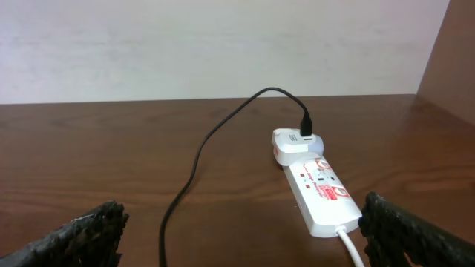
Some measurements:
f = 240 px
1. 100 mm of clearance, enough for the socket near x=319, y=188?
yes
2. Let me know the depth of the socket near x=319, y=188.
Somewhere near 30.9 cm.
